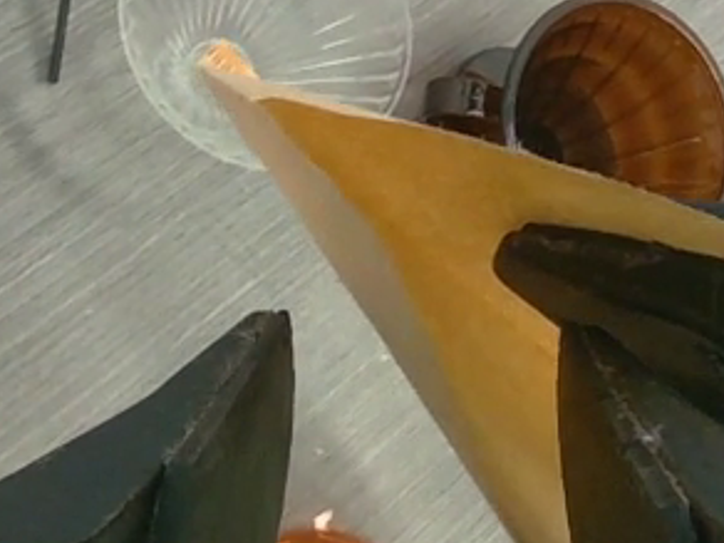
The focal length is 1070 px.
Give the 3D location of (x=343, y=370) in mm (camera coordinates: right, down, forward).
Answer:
(-7, 39, 430)

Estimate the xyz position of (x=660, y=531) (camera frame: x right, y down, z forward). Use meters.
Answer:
(0.022, 0.019, 0.078)

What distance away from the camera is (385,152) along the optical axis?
5.75 inches

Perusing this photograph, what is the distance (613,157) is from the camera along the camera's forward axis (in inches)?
17.51

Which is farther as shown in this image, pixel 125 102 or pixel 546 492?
pixel 125 102

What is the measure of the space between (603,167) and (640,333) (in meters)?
0.325

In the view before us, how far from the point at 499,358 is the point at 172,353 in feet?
0.877

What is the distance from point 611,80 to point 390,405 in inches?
6.27

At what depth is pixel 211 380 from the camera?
4.65 inches

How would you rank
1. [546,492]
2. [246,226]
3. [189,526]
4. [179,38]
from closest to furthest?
[189,526], [546,492], [179,38], [246,226]

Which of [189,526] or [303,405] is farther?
[303,405]

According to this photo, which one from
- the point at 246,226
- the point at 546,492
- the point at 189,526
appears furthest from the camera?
the point at 246,226

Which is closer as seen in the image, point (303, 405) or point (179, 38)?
point (179, 38)

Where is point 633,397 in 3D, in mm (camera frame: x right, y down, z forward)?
(28, 13, 108)

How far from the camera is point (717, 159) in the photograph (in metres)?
0.409

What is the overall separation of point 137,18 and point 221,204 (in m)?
0.098

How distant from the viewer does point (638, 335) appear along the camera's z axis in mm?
135

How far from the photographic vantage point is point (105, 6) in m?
0.400

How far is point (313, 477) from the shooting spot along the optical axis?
0.422 meters

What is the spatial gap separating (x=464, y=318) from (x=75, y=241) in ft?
0.877

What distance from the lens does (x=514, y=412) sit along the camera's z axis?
153 mm

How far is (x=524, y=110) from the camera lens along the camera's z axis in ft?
1.447

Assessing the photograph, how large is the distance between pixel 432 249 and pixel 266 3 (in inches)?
10.07
